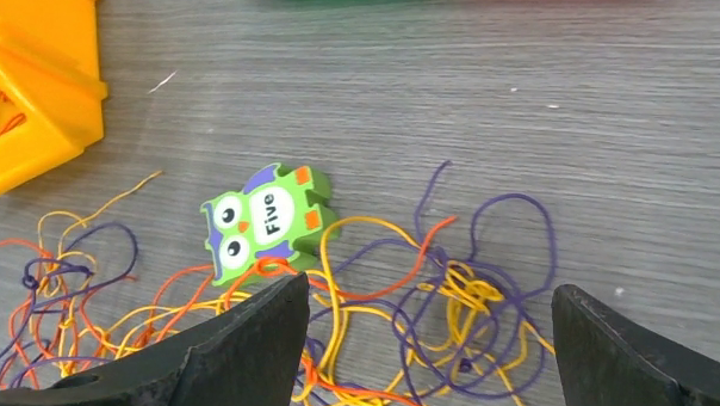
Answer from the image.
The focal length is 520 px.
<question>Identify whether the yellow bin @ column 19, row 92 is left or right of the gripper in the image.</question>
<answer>Left.</answer>
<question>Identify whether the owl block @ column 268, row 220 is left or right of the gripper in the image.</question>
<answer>Left.</answer>
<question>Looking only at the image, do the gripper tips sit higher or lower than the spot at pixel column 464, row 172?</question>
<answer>Lower.</answer>
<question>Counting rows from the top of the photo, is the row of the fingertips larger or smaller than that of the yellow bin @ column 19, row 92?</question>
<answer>Larger.</answer>
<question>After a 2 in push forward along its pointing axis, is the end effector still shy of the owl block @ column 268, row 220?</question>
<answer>Yes.</answer>
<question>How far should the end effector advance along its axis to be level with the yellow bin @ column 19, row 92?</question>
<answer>16.0 cm.</answer>
